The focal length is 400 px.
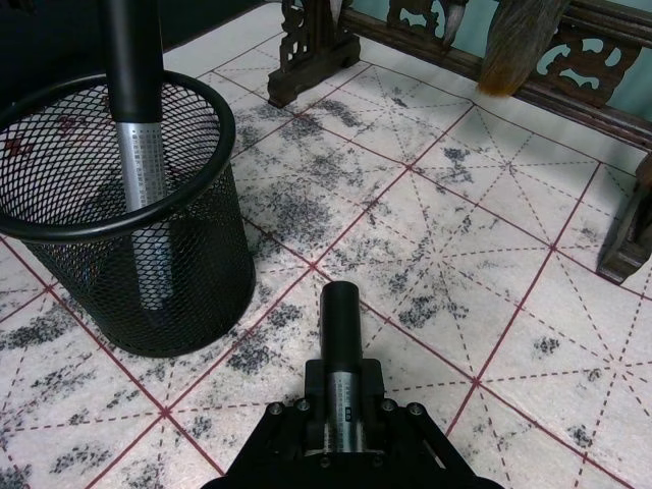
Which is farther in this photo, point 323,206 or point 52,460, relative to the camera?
point 323,206

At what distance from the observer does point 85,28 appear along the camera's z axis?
1.189 ft

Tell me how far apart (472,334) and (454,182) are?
107mm

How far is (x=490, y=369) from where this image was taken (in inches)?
7.42

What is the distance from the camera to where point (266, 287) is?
213 mm

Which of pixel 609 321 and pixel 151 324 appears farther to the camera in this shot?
pixel 609 321

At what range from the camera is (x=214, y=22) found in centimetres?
38.5

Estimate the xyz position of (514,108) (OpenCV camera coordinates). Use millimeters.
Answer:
(148, -108, 313)

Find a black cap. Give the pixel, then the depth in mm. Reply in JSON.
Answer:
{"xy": [138, 93], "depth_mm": 144}

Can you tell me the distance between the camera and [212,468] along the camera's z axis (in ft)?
0.525

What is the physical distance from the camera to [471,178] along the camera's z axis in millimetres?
264

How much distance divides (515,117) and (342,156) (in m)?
0.144

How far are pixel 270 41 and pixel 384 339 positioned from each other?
30.4 cm

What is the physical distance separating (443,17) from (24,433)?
314 millimetres

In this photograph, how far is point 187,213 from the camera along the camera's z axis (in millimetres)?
135

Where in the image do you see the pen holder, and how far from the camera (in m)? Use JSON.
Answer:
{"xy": [182, 265], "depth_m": 0.148}

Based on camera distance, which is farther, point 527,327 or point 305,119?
point 305,119

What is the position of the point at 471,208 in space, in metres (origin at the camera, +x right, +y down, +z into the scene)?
(0.090, -0.023, 0.248)

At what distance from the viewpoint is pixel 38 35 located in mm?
346
